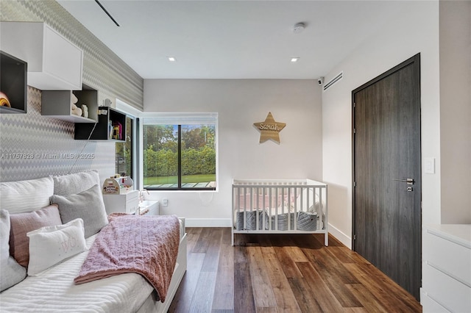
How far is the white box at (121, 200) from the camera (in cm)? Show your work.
Opposite edges: (104, 204), (139, 199)
Real span ≈ 38.5 cm
Span in pixels = √((139 − 104)² + (204 − 199)²) = 35 px
Focal length ≈ 220 px
Distance = focal length × real span ÷ span in pixels = 220 × 38.5 ÷ 35 = 242.0 cm
